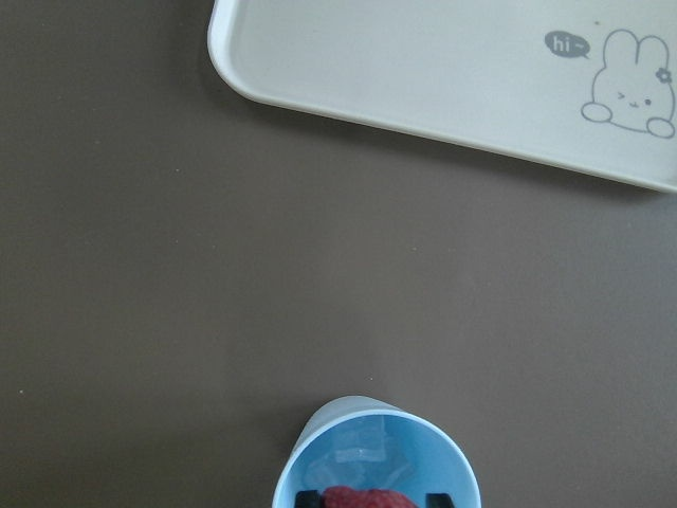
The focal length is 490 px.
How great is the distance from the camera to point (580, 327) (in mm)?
280

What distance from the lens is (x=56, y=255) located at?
25.9cm

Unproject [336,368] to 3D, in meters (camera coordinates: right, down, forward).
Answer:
(-0.001, 0.060, 0.265)

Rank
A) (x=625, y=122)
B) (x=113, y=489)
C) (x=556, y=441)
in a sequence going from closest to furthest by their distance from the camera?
(x=113, y=489) < (x=556, y=441) < (x=625, y=122)

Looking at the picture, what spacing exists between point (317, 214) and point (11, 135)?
17.0cm

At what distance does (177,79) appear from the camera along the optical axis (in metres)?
0.27

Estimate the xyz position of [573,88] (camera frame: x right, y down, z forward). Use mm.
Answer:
(140, -100, 293)

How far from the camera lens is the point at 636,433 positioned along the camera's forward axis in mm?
277

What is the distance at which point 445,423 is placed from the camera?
0.879 ft

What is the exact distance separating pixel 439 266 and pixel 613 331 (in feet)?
0.35

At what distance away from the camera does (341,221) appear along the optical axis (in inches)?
10.78

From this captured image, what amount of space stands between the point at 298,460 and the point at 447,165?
7.00 inches

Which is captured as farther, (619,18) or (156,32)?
(619,18)

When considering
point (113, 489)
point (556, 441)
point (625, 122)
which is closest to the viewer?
point (113, 489)

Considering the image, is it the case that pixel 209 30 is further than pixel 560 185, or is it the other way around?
pixel 560 185

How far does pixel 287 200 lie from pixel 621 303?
0.20m

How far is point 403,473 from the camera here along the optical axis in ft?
0.80

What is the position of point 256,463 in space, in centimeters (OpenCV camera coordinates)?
(-4.3, 10.8, 25.7)

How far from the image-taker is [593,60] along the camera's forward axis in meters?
0.30

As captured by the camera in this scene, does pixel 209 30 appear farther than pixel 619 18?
No

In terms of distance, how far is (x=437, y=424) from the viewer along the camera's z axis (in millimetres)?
268

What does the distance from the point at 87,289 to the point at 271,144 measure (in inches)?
4.91

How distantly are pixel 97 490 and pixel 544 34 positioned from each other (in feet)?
1.17
